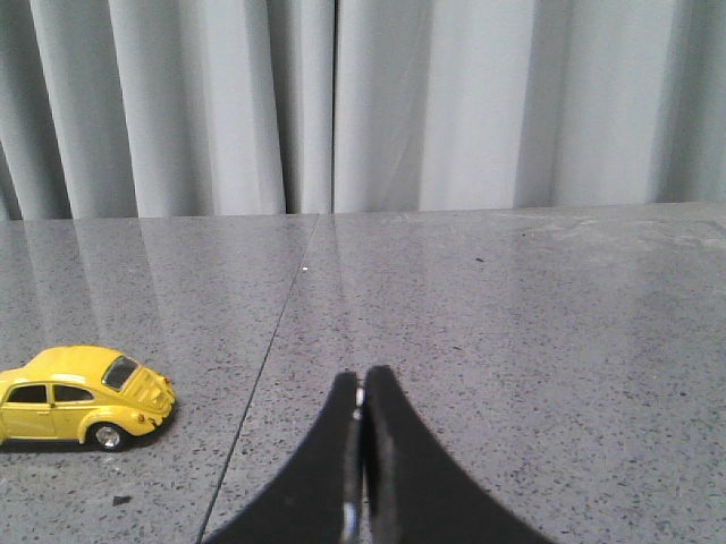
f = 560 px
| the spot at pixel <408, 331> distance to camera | 0.39 m |
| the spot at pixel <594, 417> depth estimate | 0.29 m |
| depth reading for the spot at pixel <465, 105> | 0.67 m |
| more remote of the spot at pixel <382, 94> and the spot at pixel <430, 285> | the spot at pixel <382, 94> |
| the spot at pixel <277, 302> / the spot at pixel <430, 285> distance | 0.13 m |
